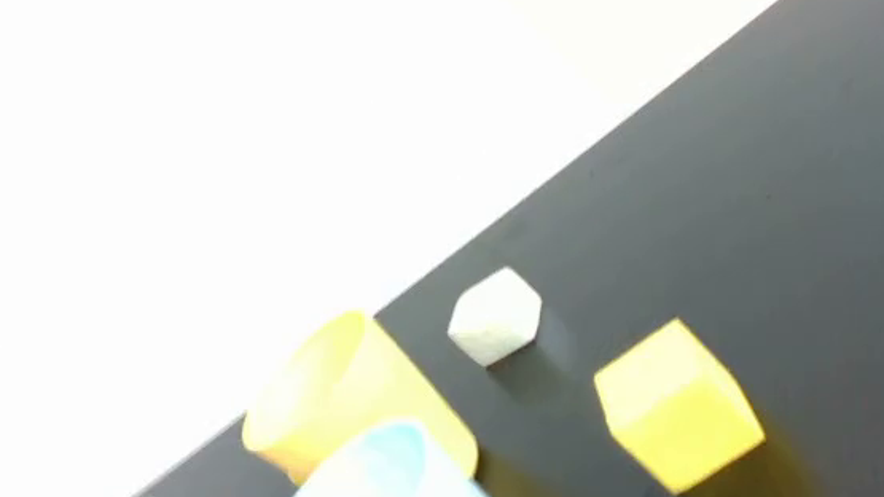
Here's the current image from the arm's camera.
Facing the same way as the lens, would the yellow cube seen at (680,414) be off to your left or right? right
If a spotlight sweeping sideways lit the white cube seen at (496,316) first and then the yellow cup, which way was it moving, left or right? left
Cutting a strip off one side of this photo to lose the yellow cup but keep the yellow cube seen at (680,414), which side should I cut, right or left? left
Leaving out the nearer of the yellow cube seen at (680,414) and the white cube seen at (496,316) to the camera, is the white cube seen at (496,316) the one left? yes
